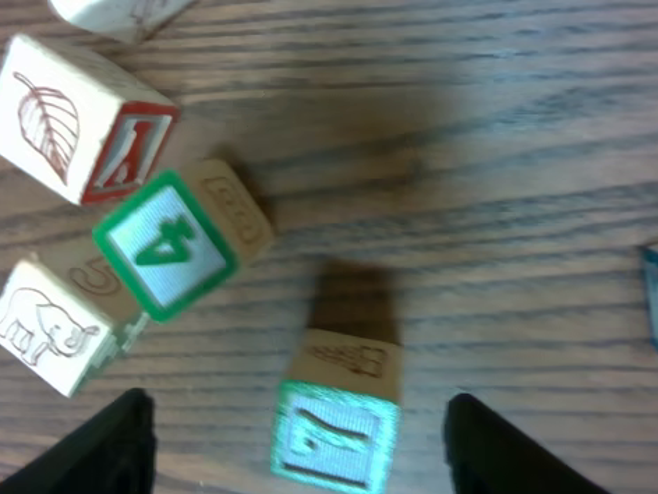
my fingertips and the elephant cube at pixel <338, 391>: how far apart?
=> 14 mm.
